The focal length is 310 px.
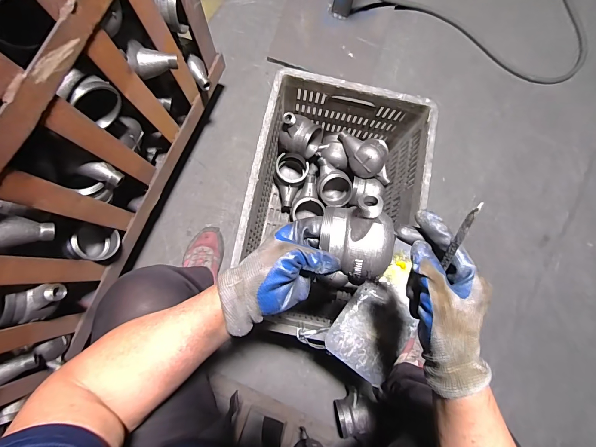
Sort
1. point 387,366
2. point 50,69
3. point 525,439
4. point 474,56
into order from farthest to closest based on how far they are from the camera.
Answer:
point 474,56
point 525,439
point 387,366
point 50,69

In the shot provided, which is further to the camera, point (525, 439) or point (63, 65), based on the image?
point (525, 439)

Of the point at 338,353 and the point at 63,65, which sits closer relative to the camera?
the point at 63,65

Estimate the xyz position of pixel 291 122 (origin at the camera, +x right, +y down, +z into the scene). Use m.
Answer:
(-0.013, -0.215, 0.671)

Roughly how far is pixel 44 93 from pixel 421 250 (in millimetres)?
452

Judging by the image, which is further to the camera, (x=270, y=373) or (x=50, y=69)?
(x=270, y=373)

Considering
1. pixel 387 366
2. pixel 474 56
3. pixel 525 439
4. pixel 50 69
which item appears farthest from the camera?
pixel 474 56

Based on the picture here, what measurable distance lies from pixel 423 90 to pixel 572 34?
516 mm

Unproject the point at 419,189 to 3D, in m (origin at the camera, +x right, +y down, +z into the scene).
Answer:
(0.226, -0.064, 0.585)

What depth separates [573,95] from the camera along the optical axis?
3.090 feet

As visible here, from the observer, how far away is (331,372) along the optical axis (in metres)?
0.764

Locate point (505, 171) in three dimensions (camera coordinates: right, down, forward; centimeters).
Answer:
(58.4, -14.7, 88.4)

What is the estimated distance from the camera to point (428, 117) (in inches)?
24.07

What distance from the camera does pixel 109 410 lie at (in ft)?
0.936

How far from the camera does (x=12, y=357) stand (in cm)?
51.0

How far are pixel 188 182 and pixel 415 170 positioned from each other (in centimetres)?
55.4

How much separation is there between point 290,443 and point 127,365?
20.64 inches

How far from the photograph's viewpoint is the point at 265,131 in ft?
1.903

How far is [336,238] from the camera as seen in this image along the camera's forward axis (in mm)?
345

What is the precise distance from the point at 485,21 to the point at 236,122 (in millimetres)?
817

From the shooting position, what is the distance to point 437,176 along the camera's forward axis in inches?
34.05

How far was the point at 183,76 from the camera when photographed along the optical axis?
63.7 centimetres

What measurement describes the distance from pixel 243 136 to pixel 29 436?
2.500ft
